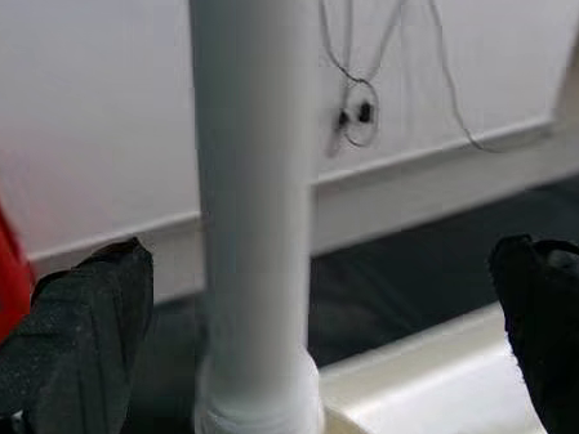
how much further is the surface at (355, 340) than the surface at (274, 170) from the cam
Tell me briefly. It's 16.6 cm farther away.
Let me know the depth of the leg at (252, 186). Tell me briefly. It's roughly 16.1 cm from the lens.
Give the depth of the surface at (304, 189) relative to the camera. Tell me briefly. 17.4 cm, roughly.
